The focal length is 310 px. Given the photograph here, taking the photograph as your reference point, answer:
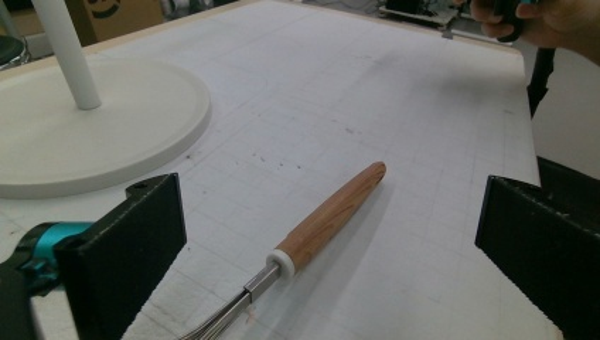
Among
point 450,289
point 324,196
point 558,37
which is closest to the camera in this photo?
point 450,289

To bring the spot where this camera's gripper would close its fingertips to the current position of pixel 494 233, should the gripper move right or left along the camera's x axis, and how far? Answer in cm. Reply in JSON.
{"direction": "right", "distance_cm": 4.5}

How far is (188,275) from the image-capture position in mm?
167

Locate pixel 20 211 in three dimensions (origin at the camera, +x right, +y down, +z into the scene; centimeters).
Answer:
(-17.5, 2.7, 19.1)

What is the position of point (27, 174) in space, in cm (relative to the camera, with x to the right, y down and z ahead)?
(-17.9, 0.4, 20.0)

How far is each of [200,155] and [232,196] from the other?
5.6 cm

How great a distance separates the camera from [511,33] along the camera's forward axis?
0.36m

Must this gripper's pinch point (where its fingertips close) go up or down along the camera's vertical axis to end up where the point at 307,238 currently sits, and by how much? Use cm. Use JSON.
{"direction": "down", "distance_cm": 3.0}

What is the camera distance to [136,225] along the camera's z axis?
0.07 m

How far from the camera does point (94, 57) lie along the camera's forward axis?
0.38 metres

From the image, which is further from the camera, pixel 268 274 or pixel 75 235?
pixel 268 274

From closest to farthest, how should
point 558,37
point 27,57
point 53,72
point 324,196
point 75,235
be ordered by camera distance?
point 75,235
point 324,196
point 53,72
point 558,37
point 27,57

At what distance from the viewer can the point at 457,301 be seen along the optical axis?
0.549ft

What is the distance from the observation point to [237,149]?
25.8 cm

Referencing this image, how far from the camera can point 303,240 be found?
16.0 centimetres

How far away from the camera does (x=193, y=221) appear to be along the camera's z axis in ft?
0.64

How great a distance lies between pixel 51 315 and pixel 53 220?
0.07 meters

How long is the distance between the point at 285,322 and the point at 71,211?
15.3 cm

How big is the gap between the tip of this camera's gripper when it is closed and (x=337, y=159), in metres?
0.15

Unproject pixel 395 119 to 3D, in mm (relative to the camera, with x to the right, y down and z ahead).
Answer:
(100, -51, 315)

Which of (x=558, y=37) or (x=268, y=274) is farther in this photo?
(x=558, y=37)

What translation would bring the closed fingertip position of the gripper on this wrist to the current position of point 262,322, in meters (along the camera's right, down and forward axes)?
(-0.029, 0.069, 0.038)

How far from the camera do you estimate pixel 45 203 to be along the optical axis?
7.80 inches

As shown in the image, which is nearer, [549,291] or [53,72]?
[549,291]

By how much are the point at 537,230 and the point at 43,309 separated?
193 millimetres

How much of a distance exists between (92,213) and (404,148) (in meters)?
0.25

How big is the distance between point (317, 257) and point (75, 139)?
0.669 ft
